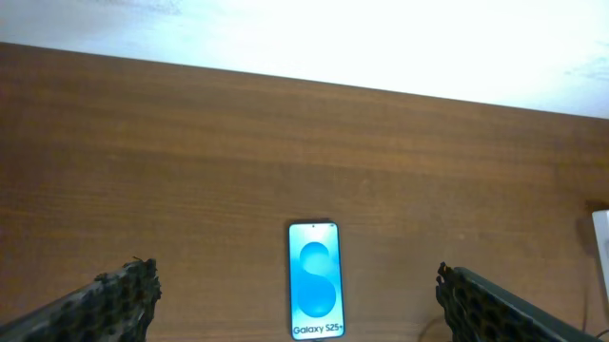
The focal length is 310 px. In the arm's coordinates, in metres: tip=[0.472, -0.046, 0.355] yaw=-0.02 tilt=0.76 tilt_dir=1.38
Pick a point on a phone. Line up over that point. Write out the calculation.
Phone: at (316, 279)
Spot straight below the gripper: (260, 267)
Offset right in the image: about 0.079 m
Offset up in the image: about -0.016 m
Image right, in the arm's axes = (cos(yaw), sin(yaw)) = (cos(-0.02), sin(-0.02)) = (1.000, -0.020)
Image up, in the arm's axes = (-sin(yaw), cos(yaw)) = (0.020, 1.000)
Move = offset right * image right + offset up * image up = 0.079 * (1.000, -0.020) + (-0.016) * (0.020, 1.000) = (0.079, -0.018) m
New position = tip + move = (0.472, -0.046) + (0.079, -0.018) = (0.551, -0.064) m
Distance to move = sqrt(0.079^2 + (-0.018)^2) = 0.081 m
Lined up to begin with (within 0.02 m)? 0.081 >= 0.02, so no
